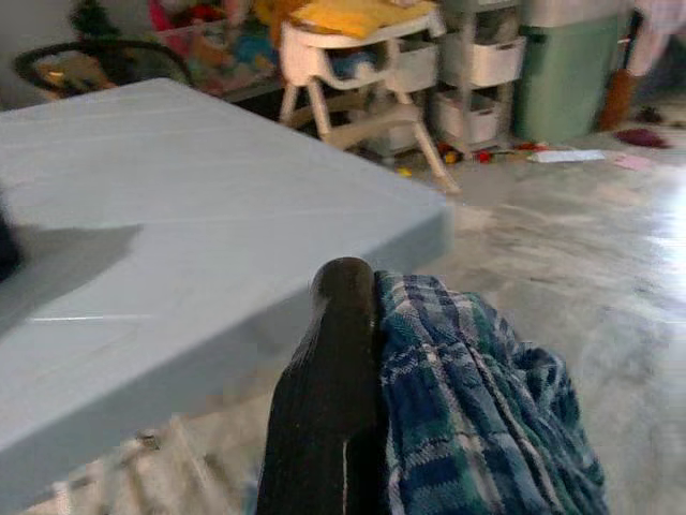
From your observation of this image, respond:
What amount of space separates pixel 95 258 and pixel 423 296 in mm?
338

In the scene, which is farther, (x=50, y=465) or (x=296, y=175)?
(x=296, y=175)

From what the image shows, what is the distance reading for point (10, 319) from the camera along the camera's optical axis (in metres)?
0.29

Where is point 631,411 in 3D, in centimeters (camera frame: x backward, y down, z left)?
(-93.5, 33.5, -61.8)

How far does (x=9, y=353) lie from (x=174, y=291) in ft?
0.33

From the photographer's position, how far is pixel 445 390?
63 millimetres

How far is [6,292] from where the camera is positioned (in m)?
0.32

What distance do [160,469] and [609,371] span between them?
103.5 centimetres

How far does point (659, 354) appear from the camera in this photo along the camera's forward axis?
3.401 feet

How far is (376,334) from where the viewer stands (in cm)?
7.8

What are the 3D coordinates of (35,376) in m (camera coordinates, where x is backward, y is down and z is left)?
(-0.249, 0.069, 0.180)

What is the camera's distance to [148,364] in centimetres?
24.9

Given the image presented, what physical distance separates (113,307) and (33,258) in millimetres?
119

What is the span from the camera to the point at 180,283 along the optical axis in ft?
0.99

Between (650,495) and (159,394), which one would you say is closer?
(159,394)

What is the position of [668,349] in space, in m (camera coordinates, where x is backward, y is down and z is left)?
(-1.045, 0.223, -0.779)

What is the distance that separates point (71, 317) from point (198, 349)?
3.90 inches

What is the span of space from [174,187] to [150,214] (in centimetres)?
5.2

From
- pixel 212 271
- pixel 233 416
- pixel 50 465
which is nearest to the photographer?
pixel 50 465

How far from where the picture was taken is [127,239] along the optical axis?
36.1 centimetres

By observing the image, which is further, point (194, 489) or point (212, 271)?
point (194, 489)

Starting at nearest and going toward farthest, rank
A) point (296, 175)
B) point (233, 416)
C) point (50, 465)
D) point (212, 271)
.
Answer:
point (50, 465) < point (212, 271) < point (296, 175) < point (233, 416)

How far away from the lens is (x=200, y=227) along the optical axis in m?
0.36
